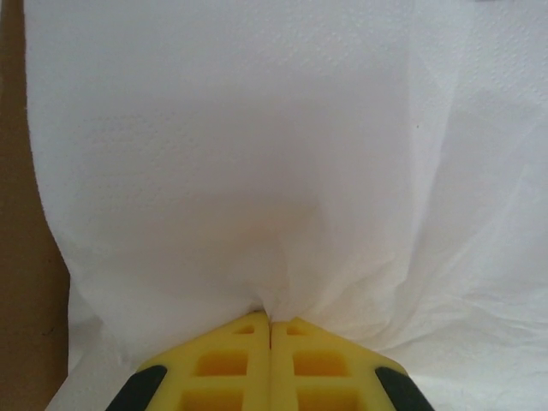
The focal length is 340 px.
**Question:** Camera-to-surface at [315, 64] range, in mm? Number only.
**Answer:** 86

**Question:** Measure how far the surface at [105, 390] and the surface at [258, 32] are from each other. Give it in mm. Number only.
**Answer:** 102

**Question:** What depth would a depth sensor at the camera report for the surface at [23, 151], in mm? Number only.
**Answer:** 81

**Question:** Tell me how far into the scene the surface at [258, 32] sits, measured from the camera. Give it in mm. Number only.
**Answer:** 81

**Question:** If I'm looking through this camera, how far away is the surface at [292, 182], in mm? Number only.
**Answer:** 96

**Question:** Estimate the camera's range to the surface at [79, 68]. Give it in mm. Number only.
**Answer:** 78

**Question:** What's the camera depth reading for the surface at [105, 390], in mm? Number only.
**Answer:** 92

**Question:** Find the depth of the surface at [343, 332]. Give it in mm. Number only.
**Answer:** 98

